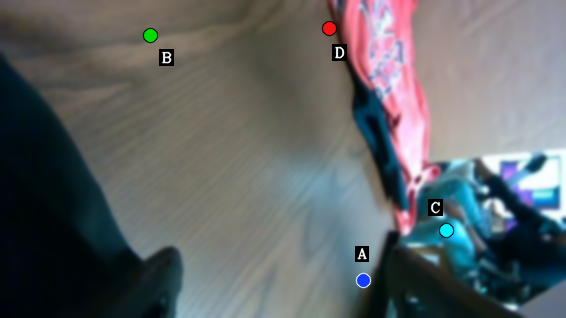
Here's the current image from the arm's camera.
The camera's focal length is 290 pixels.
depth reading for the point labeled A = 40.9 centimeters
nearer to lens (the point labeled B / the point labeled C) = the point labeled B
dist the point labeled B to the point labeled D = 28.0 centimeters
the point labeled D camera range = 39.6 centimeters
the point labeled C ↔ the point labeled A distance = 142.8 centimeters
